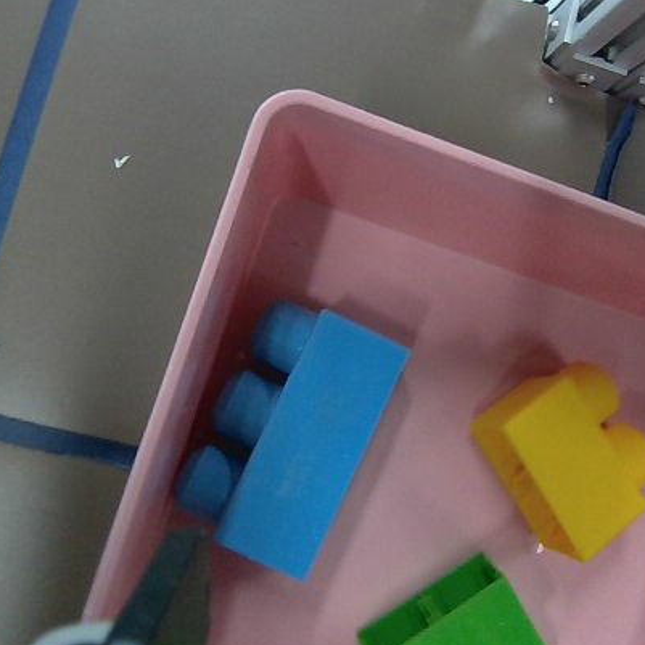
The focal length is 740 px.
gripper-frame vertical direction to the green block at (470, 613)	Down.
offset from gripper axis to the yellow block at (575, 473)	Right by 6.6 centimetres; down by 4.1 centimetres.
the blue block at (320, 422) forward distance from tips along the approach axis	12.9 centimetres.
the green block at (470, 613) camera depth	31.0 centimetres.
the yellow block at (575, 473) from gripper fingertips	16.2 centimetres.
